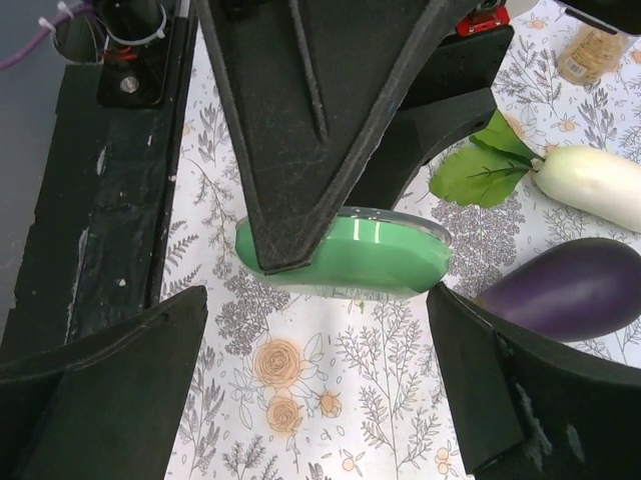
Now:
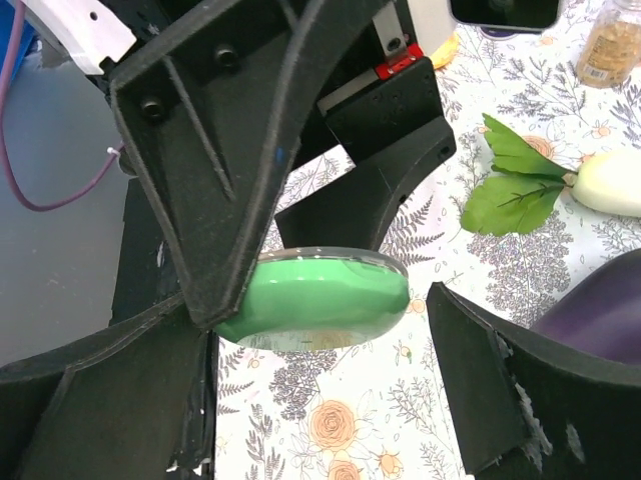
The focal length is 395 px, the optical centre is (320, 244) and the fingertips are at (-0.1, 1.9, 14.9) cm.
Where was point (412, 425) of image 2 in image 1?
[355, 370]
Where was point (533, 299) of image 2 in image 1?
[482, 269]
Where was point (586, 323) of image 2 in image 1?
[532, 298]
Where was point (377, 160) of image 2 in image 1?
[414, 115]
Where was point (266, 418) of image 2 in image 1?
[209, 350]
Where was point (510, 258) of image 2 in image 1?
[468, 228]
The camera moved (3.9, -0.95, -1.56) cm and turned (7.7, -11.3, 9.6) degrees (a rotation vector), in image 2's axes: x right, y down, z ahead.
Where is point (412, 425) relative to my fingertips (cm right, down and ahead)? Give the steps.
Match in image 1: (355, 370)
Lens distortion: small
Without the rotation = (355, 370) rotated by (-7.7, 11.3, -9.6) degrees = (468, 423)
Shift in x = 468 - 412 = 56 px
Pixels from centre = 468 - 320 = 148 px
Depth = (focal length × move right - pixels from centre × move ahead) / shift = (395 × 3.9 - 148 × (-1.56)) / 56 = (1540.5 - (-230.88)) / 56 = 1771.38 / 56 = 31.6 cm
Right of the camera = (x - centre x) × depth / focal length = (412 - 320) × 31.6 / 395 = 7.4 cm
Down from the camera = (y - centre y) × depth / focal length = (425 - 244) × 31.6 / 395 = 14.5 cm
From the fingertips = (right, down, depth) - fingertips = (7.4, 14.5, 31.6) - (-0.1, 1.9, 14.9) = (7.5, 12.6, 16.7) cm
Is that point where the fingertips would close? no
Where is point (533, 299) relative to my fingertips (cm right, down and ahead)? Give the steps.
Match in image 1: (482, 269)
Lens distortion: small
Without the rotation = (482, 269) rotated by (-7.7, 11.3, -9.6) degrees = (592, 291)
Shift in x = 592 - 533 = 59 px
Pixels from centre = 592 - 320 = 272 px
Depth = (focal length × move right - pixels from centre × move ahead) / shift = (395 × 3.9 - 272 × (-1.56)) / 59 = (1540.5 - (-424.32)) / 59 = 1964.82 / 59 = 33.3 cm
Right of the camera ≈ 18.2 cm
Down from the camera ≈ 4.7 cm
From the fingertips = (right, down, depth) - fingertips = (18.2, 4.7, 33.3) - (-0.1, 1.9, 14.9) = (18.3, 2.8, 18.4) cm
Is that point where the fingertips would close? no
